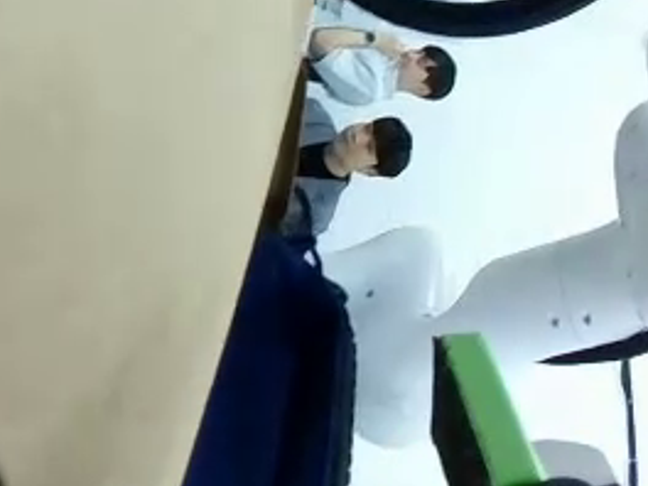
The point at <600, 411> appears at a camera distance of 10 feet.
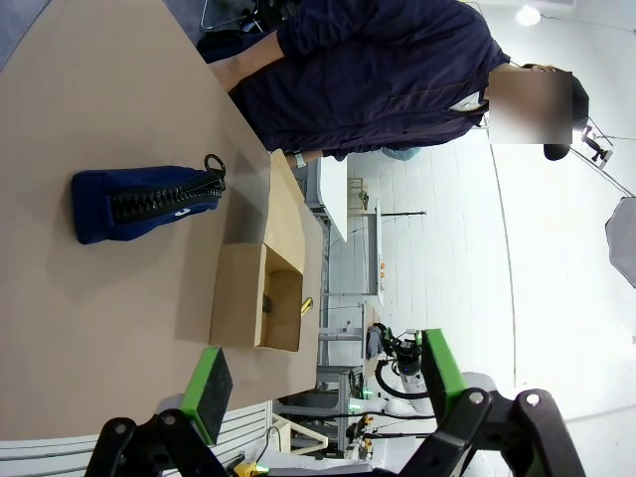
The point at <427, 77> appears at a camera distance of 2 feet.
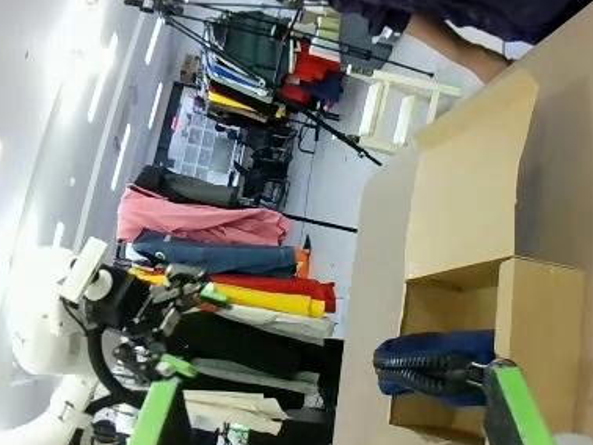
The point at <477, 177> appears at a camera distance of 2 feet.
